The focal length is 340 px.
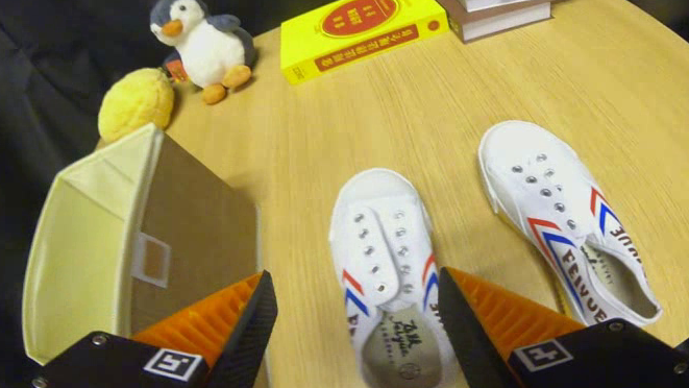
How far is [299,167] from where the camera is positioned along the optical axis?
390 millimetres

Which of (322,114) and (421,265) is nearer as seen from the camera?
(421,265)

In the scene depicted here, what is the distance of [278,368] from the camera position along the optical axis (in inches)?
10.73

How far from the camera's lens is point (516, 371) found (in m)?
0.071

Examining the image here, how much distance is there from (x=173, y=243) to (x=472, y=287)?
207mm

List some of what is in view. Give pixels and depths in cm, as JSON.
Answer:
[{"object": "counter", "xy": [641, 93], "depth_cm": 27.1}, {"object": "storage box", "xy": [130, 249], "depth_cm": 19.1}, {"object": "toy penguin", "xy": [201, 46], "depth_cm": 47.3}, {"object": "yellow book", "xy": [360, 28], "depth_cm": 45.4}, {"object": "yellow plush ball", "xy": [136, 103], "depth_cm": 48.7}]

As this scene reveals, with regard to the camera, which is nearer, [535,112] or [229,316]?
[229,316]

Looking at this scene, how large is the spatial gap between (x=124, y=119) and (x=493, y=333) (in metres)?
0.608

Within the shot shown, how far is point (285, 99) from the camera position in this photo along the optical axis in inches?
18.67

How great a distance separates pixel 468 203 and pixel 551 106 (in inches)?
6.48

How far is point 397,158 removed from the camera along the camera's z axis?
35.3cm

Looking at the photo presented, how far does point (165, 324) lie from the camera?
0.102 m

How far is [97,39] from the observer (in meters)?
0.655

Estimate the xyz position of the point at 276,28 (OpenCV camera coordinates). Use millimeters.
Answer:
(-149, -399, 640)

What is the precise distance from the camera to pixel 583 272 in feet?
0.623

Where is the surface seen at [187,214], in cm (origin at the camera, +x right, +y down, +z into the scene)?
(-12.8, 2.3, 26.1)

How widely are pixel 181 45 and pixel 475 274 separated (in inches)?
22.08

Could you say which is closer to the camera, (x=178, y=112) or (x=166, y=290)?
(x=166, y=290)
